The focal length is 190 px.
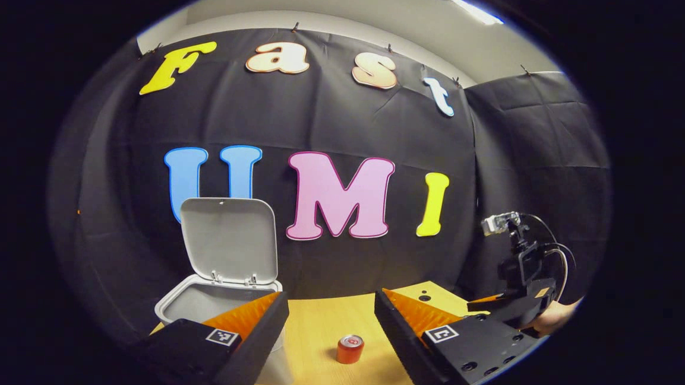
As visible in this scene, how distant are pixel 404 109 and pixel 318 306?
927mm

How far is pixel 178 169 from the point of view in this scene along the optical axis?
0.414 meters

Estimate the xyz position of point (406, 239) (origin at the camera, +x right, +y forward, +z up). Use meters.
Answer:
(0.251, 0.692, -0.204)

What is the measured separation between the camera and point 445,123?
715 mm

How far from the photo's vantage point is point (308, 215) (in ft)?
1.909

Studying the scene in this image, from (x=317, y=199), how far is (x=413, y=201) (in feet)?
1.173

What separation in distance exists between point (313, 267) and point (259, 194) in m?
0.342

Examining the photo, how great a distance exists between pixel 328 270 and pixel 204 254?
0.456 m

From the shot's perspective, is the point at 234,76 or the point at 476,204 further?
the point at 476,204

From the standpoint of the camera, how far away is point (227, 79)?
44.5 centimetres

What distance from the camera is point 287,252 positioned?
58.4cm

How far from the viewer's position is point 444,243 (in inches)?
29.60

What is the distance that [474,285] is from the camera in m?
0.726

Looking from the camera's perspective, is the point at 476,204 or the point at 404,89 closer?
the point at 404,89

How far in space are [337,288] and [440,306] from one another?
437 mm

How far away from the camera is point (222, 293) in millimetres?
292

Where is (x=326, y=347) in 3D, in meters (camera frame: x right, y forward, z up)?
(-0.036, 0.369, -0.503)

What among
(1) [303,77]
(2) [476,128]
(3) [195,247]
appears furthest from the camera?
(2) [476,128]

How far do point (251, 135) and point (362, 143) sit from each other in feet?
1.173

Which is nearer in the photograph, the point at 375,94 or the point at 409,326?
the point at 409,326

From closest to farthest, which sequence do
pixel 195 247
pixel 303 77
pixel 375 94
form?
pixel 195 247 < pixel 303 77 < pixel 375 94

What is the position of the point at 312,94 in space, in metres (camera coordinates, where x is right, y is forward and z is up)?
(-0.095, 0.555, 0.376)

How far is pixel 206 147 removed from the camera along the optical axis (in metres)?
0.451
